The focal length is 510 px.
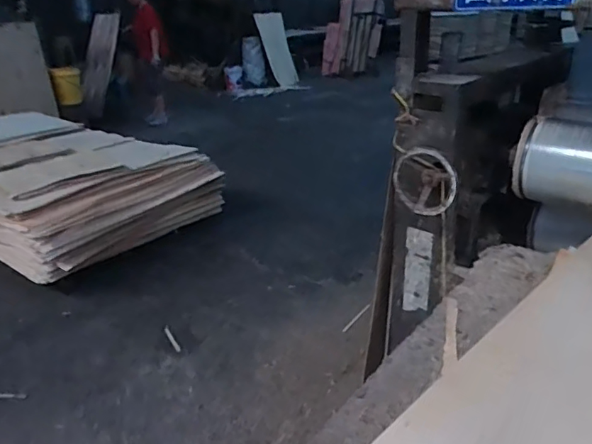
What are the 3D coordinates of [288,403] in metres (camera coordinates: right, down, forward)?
(-0.028, 0.690, 1.933)

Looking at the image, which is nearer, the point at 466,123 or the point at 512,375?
the point at 512,375

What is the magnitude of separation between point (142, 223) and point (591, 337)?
242.9 centimetres

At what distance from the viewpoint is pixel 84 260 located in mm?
2719

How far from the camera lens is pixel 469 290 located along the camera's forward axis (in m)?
1.131

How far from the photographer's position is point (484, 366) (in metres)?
0.656

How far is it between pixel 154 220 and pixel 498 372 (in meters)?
2.457

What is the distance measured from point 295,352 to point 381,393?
1.339 metres

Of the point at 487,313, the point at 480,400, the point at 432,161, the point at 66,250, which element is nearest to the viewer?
the point at 480,400

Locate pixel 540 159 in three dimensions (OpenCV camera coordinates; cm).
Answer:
(57.9, -14.9, 116.5)

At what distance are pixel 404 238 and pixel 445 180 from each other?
0.793 feet

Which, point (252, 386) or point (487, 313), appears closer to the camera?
point (487, 313)

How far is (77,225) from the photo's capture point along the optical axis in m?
2.698

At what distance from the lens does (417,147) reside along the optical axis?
115.0 cm

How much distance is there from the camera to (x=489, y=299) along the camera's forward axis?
3.566ft

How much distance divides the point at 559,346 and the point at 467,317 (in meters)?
0.285

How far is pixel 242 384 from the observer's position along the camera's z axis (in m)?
2.008

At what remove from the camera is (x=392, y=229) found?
133.5cm

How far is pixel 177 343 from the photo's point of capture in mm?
2310

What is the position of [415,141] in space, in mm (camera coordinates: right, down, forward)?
(285, -192, 1194)

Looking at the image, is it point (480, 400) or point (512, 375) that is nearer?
point (480, 400)

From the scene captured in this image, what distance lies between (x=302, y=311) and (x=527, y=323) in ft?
5.475

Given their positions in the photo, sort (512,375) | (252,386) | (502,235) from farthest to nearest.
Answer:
(252,386)
(502,235)
(512,375)
